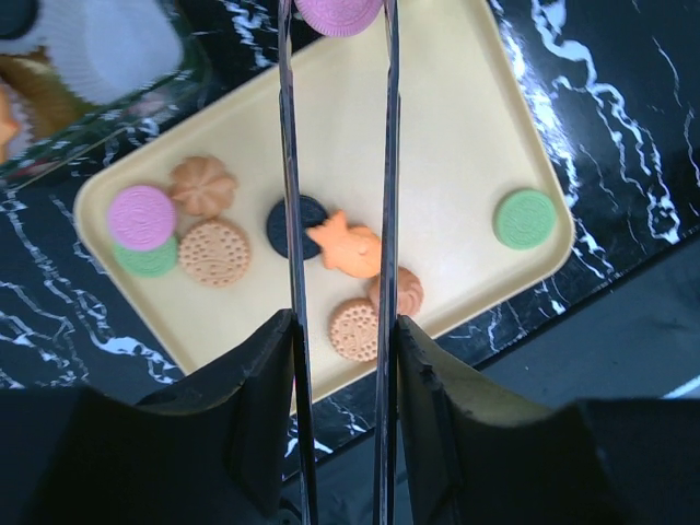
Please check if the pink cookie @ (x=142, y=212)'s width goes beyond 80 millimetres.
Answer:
no
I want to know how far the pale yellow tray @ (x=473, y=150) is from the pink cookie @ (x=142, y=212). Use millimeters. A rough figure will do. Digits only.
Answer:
231
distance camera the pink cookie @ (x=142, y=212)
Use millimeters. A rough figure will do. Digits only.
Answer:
282
